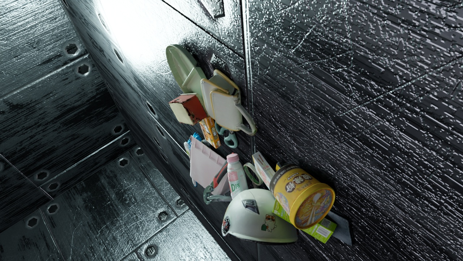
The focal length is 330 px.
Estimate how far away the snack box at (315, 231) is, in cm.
84.4
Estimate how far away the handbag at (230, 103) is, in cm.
89.3
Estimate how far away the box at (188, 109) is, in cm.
109.1
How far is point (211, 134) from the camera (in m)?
1.176
